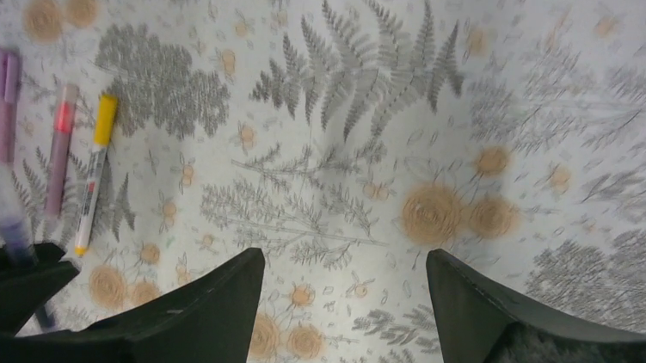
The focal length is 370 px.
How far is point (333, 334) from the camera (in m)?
0.29
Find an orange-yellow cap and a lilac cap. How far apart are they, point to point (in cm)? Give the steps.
Orange-yellow cap: at (108, 101), depth ≈ 30.1 cm
Lilac cap: at (0, 59), depth ≈ 31.0 cm
Offset in the image plane ≈ 10.4 cm
Depth offset = 31.0 - 30.1 = 0.9 cm
Total distance = √(offset in the image plane² + depth offset²) = √(10.4² + 0.9²) = 10.4 cm
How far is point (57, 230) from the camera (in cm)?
33.6
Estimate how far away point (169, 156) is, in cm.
30.5
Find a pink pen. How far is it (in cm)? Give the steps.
Pixel: (68, 93)
Edges: (49, 216), (69, 83)
Size in the image = √((69 - 49)² + (216 - 83)²) = 134 px
Actual size ≈ 11.9 cm
Depth = focal length · actual size / size in the image = 370 · 11.9 / 134 = 32.9 cm
